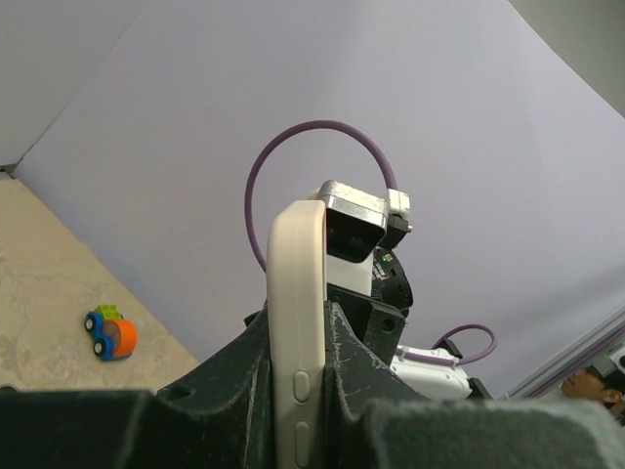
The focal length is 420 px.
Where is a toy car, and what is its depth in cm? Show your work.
Location: (112, 331)
Opposite edges: (101, 304), (122, 359)
Apparent span = sqrt((122 - 101)**2 + (359 - 304)**2) = 59 px
Physical span ~ 10.3 cm
Distance = focal length * physical span / apparent span = 420 * 10.3 / 59 = 73.3 cm
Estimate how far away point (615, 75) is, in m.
1.92
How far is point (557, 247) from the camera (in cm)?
77.8
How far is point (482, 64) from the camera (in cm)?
75.5
